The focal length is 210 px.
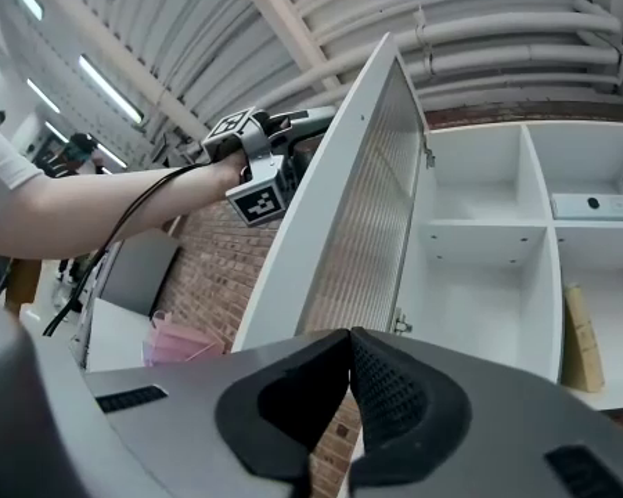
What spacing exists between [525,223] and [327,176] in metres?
0.401

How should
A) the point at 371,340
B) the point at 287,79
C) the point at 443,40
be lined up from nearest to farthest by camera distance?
the point at 371,340 → the point at 443,40 → the point at 287,79

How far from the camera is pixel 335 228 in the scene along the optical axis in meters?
0.201

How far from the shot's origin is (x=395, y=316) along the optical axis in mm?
346

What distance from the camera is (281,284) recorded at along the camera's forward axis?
6.34 inches

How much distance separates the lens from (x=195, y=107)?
7.899 ft

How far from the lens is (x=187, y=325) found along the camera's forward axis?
152.9cm

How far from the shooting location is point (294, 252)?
0.165m

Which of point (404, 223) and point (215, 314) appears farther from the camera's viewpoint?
point (215, 314)

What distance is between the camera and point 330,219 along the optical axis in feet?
0.620

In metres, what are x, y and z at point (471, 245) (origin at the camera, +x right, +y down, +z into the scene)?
(0.378, 0.002, 0.413)

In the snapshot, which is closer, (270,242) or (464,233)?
(464,233)

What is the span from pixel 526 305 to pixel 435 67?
1146 mm

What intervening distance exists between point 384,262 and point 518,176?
0.586 meters

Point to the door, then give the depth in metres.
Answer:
(367, 216), 0.255 metres

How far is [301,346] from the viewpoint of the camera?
0.093m

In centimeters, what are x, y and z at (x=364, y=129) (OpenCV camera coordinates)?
(6.2, -14.7, 22.5)

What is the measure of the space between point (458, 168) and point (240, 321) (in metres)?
1.290
